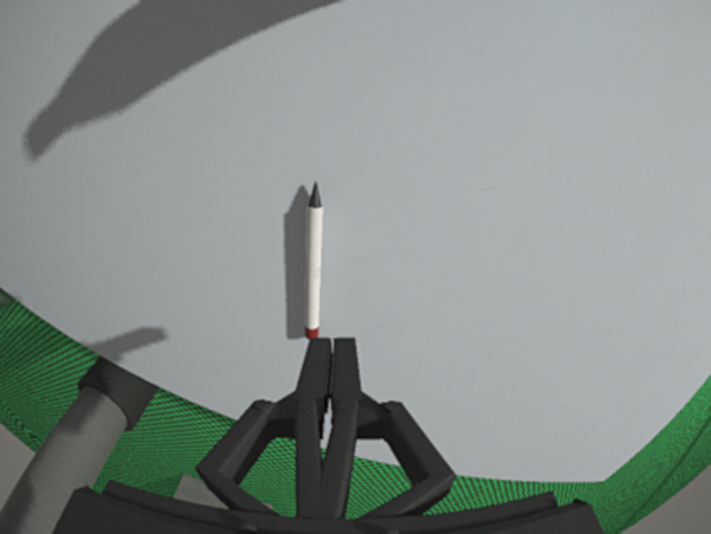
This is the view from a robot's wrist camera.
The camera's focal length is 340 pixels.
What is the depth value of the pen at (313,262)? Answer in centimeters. approx. 20.7 cm
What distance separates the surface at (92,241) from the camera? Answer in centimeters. approx. 22.3 cm
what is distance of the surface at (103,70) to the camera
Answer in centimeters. approx. 16.2 cm
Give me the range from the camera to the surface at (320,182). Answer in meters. approx. 0.195 m
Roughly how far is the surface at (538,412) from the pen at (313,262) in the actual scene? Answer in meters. approx. 0.262 m
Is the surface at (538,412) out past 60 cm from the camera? no
